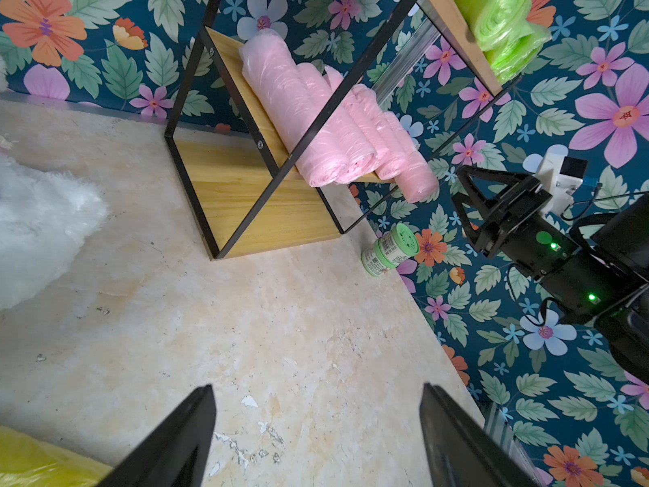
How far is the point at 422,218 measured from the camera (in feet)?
2.29

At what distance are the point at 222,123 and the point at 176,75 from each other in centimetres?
12.2

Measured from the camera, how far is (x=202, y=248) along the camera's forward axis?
14.64 inches

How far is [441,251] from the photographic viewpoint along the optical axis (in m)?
0.68

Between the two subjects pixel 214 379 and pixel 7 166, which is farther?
pixel 214 379

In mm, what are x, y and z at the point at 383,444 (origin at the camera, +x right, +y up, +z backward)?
(87, -276, -396)

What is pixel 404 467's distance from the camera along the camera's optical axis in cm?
39.9

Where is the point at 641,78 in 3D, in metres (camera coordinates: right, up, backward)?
(0.515, 0.252, -0.448)

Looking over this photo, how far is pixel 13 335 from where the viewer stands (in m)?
0.22

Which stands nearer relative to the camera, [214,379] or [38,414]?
[38,414]

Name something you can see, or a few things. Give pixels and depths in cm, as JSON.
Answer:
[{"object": "small pale-green lidded jar", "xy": [389, 248], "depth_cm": 54.5}, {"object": "white plush bunny", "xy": [2, 227], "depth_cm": 18.4}, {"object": "outermost pink roll", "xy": [414, 181], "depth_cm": 42.0}]

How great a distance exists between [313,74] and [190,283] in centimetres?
27.9

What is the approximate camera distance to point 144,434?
243 millimetres

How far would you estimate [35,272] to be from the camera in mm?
204

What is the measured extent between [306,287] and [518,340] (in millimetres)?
503

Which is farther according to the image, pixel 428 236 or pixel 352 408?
pixel 428 236

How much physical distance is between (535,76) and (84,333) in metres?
0.79

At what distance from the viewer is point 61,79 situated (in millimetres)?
356
